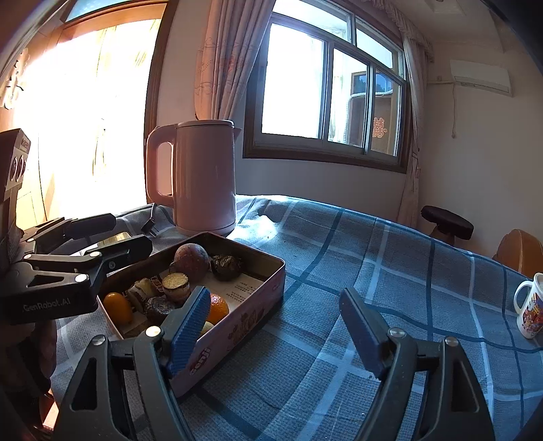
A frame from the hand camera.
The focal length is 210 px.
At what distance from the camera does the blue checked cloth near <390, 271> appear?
30.7 cm.

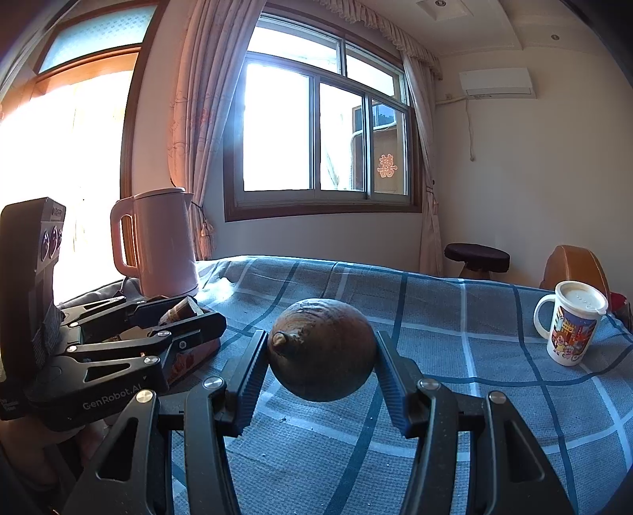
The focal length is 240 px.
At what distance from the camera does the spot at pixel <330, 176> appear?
161.3 cm.

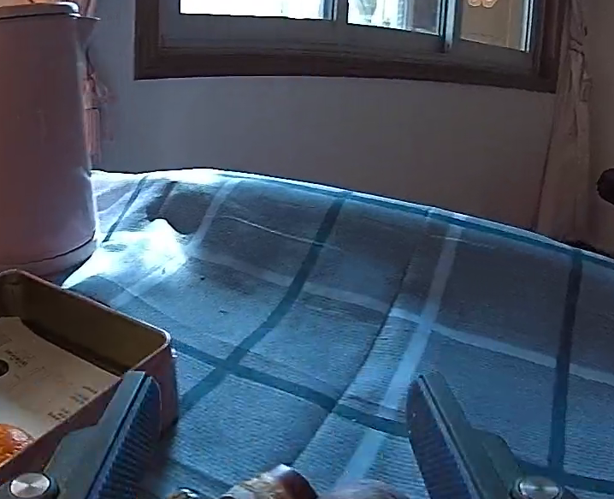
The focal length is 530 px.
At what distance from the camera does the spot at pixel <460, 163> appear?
188.9 cm.

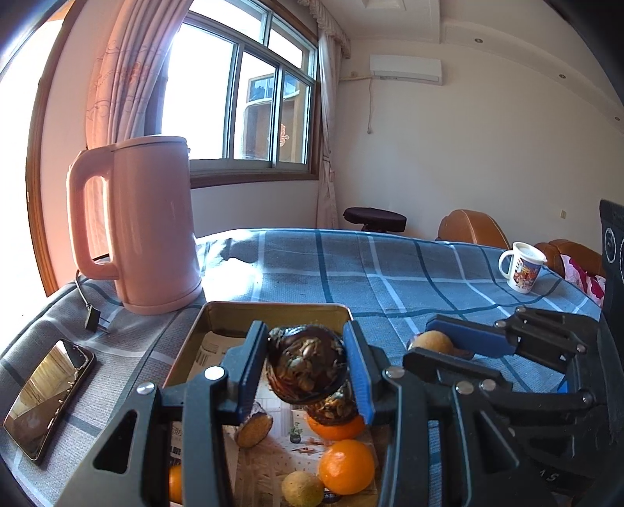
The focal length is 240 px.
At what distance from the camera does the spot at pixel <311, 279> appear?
37.8 cm.

